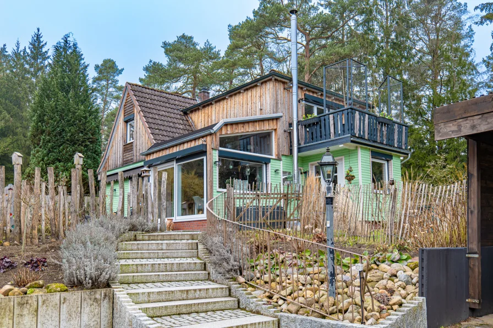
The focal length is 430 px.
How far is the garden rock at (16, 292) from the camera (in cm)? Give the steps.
Edge pixels: (7, 295), (24, 294)
Actual size ≈ 22.4 cm
Size in the image = √((24 − 7)² + (295 − 294)²) = 17 px
Depth = focal length × actual size / size in the image = 430 × 22.4 / 17 = 566.6 cm
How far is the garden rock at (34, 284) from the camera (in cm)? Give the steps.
Edge pixels: (25, 286), (45, 285)
Actual size ≈ 28.2 cm
Size in the image = √((45 − 25)² + (286 − 285)²) = 20 px
Depth = focal length × actual size / size in the image = 430 × 28.2 / 20 = 606.3 cm
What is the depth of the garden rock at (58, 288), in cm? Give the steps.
Edge pixels: (45, 288), (67, 287)
Actual size ≈ 30.4 cm
Size in the image = √((67 − 45)² + (288 − 287)²) = 22 px
Depth = focal length × actual size / size in the image = 430 × 30.4 / 22 = 594.2 cm
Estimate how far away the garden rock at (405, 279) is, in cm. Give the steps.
Edge pixels: (397, 278), (411, 278)
Actual size ≈ 21.3 cm
Size in the image = 411 − 397 = 14 px
Depth = focal length × actual size / size in the image = 430 × 21.3 / 14 = 654.2 cm
